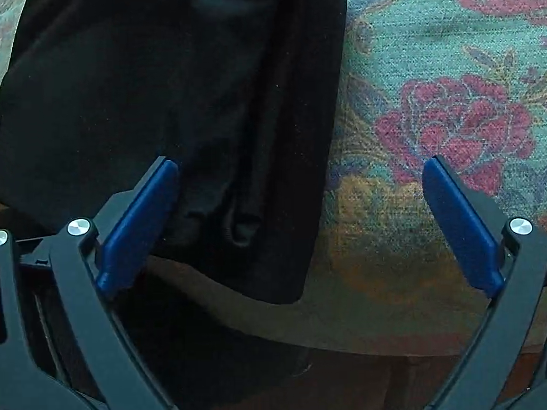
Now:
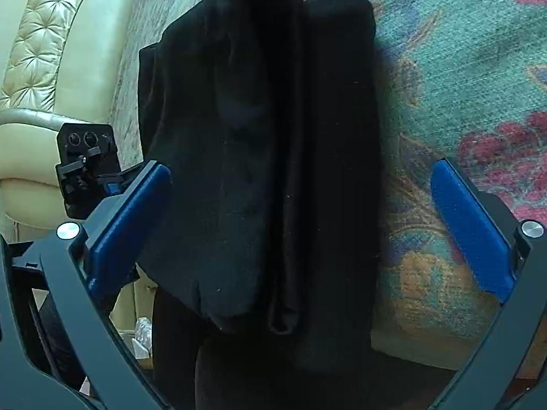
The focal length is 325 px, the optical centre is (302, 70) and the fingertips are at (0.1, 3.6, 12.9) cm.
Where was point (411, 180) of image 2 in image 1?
[354, 111]
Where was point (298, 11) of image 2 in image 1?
out of view
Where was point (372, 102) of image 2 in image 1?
[338, 37]
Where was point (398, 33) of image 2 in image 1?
[357, 0]
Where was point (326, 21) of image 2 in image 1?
out of view
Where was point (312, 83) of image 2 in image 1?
out of view
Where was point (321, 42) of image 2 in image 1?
out of view
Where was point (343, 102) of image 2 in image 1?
[325, 23]
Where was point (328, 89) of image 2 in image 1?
[317, 8]
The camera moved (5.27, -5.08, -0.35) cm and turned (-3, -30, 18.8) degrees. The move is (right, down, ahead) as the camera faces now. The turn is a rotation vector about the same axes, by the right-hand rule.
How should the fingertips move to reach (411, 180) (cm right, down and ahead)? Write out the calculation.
Same point in image 1: (354, 111)
Lens distortion: significant, but it mostly cancels in the depth
Corrected for the turn = (354, 111) rotated by (3, 30, -18.8) degrees = (574, 45)
Disparity in x = 574 - 411 = 163 px
Pixels from centre = 574 - 302 = 272 px
Depth = (focal length * move right - pixels from centre * move ahead) / disparity = (325 * 5.27 - 272 * (-0.35)) / 163 = (1712.75 - (-95.2)) / 163 = 1807.95 / 163 = 11.1 cm
Right of the camera ≈ 4.1 cm
Down from the camera ≈ 4.1 cm
Offset = (right, down, depth) - fingertips = (4.1, 4.1, 11.1) - (0.1, 3.6, 12.9) = (4.0, 0.5, -1.8) cm
Is that point where the fingertips would close? maybe
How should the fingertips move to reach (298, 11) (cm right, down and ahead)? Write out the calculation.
Same point in image 1: out of view, so can't triangulate
Estimated depth ≈ 12.7 cm
Right of the camera = (x - centre x) * depth / focal length = (298 - 302) * 12.7 / 325 = -0.2 cm
Down from the camera = (y - centre y) * depth / focal length = (11 - 70) * 12.7 / 325 = -2.3 cm
Offset = (right, down, depth) - fingertips = (-0.2, -2.3, 12.7) - (0.1, 3.6, 12.9) = (-0.3, -5.9, -0.2) cm
Is that point where the fingertips would close? no
